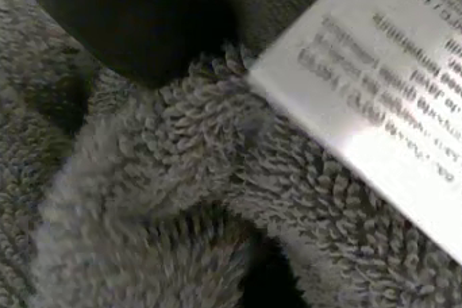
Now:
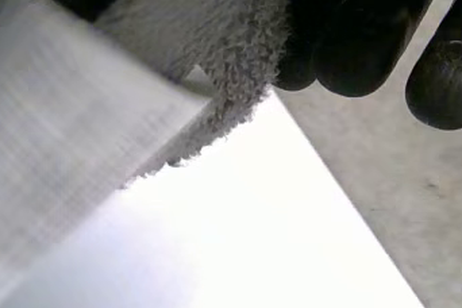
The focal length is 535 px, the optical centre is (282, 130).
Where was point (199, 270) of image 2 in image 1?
out of view
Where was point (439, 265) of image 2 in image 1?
out of view
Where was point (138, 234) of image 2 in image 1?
out of view
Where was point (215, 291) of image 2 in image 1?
out of view
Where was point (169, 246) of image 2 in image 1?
out of view
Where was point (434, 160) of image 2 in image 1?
out of view
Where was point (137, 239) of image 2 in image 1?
out of view
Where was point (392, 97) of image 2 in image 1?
out of view
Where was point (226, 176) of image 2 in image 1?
out of view
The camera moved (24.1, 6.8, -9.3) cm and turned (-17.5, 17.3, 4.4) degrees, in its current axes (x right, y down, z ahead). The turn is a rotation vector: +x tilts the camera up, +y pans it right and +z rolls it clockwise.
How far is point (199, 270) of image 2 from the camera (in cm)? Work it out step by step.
Same point in image 1: out of view, so can't triangulate
Estimated depth ≈ 46.0 cm
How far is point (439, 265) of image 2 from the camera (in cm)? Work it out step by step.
Same point in image 1: out of view, so can't triangulate
Estimated depth ≈ 71.3 cm
